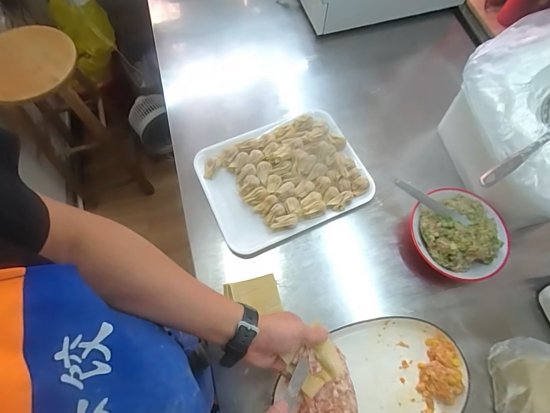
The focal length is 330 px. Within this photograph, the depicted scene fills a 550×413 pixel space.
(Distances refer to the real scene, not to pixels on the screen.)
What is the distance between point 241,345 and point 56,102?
4.492ft

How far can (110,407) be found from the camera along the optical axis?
0.27 meters

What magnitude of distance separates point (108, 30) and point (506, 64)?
126.2 centimetres

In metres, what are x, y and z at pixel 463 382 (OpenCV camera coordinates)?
(0.297, 0.278, 0.528)

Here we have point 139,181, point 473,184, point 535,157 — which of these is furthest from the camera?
point 139,181

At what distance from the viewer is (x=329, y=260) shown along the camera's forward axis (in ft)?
2.10

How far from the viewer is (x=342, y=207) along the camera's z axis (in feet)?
2.15

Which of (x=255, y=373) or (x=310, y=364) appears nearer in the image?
(x=310, y=364)

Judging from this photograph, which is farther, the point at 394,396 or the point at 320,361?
the point at 394,396

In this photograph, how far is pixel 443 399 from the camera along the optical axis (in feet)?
1.71

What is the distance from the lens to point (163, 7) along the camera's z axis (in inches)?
43.40

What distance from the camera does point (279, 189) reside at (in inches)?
26.77

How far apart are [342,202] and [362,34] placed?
20.08 inches

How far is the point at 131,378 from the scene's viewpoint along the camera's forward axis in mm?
282

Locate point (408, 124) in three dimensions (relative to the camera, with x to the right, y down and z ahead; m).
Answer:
(0.312, -0.193, 0.782)

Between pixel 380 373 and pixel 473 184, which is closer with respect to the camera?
pixel 380 373

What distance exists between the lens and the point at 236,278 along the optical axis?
632mm

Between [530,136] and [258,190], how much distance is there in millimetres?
468

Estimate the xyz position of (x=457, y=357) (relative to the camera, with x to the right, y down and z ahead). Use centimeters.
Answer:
(30.1, 25.0, 55.2)

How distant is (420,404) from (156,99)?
4.603 ft

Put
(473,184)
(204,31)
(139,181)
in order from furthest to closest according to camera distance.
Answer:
1. (139,181)
2. (204,31)
3. (473,184)

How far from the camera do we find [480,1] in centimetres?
207.0

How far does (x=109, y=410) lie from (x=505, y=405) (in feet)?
1.87
